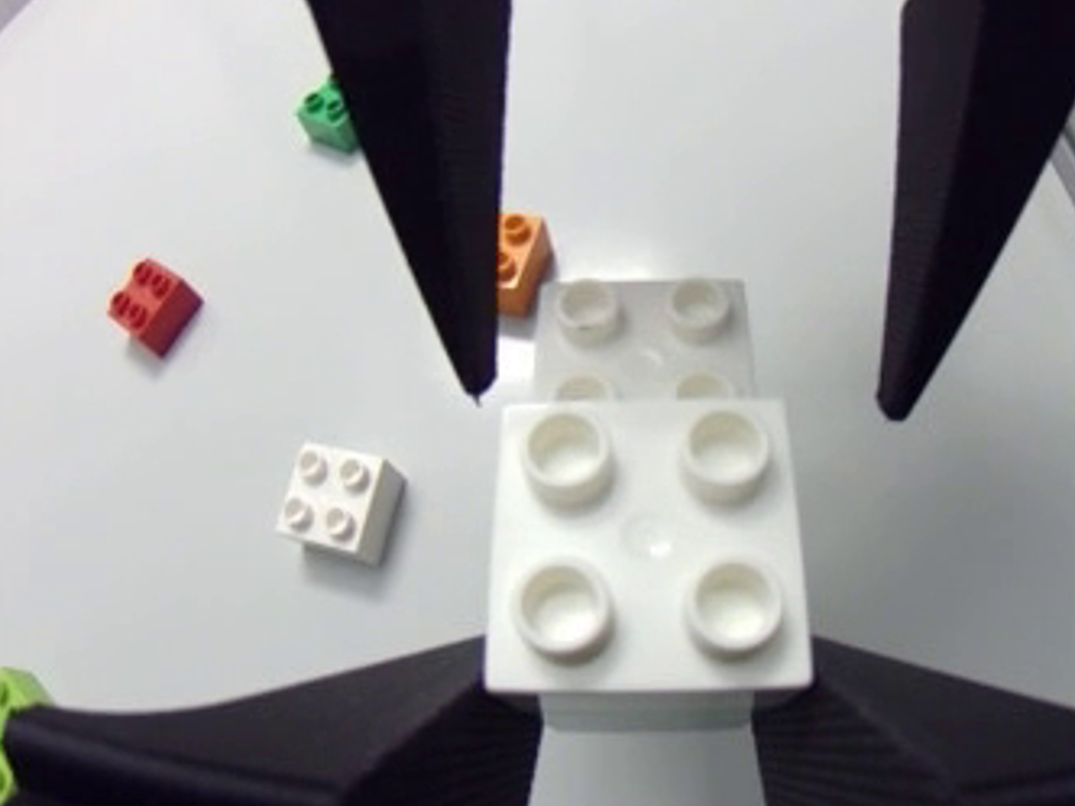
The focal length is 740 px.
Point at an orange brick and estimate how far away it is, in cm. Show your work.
Position in the image: (522, 228)
Endpoints: (522, 215), (522, 315)
Span in pixels = 315 - 215 = 100 px
Actual span ~ 3.5 cm
Depth = focal length * actual span / span in pixels = 740 * 3.5 / 100 = 25.9 cm
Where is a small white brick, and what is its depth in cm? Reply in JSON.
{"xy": [341, 496], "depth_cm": 21.4}
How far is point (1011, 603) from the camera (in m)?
0.208
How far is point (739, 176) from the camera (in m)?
0.273
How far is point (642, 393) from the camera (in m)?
0.098
